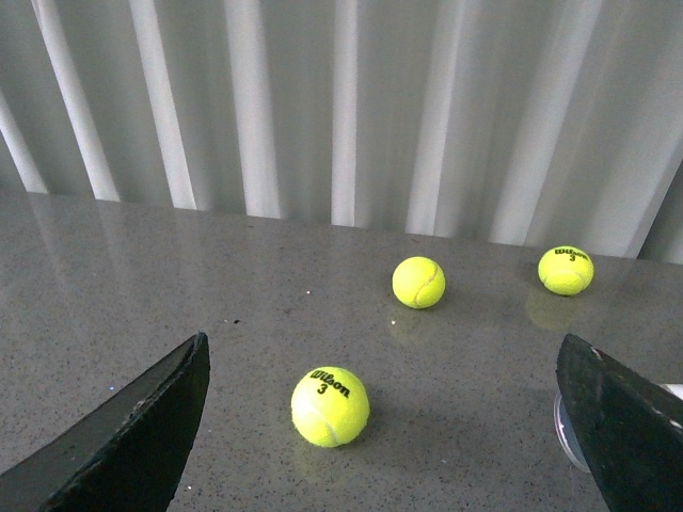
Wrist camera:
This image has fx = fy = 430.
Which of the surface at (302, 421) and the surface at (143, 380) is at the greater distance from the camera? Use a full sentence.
Of the surface at (302, 421) and the surface at (143, 380), the more distant from the viewpoint is the surface at (302, 421).
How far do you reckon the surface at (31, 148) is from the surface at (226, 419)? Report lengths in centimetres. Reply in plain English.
Straight-line distance, the surface at (31, 148) to the surface at (226, 419): 72.3 centimeters.
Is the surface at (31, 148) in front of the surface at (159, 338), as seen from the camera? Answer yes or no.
No
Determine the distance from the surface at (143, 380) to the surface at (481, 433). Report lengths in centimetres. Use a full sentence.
The estimated distance from the surface at (481, 433) to the surface at (143, 380) is 38.7 centimeters.
